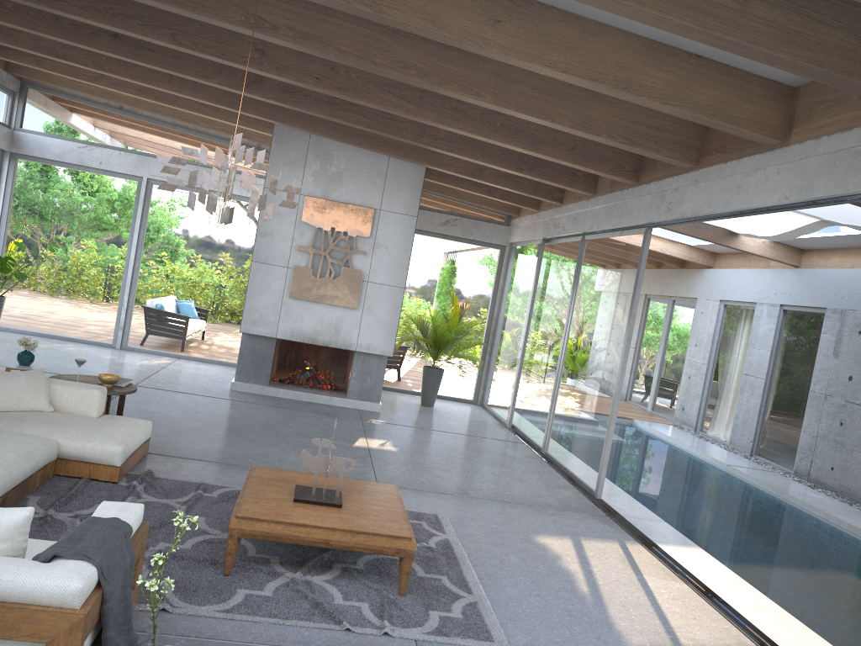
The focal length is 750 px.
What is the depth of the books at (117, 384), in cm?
672.2
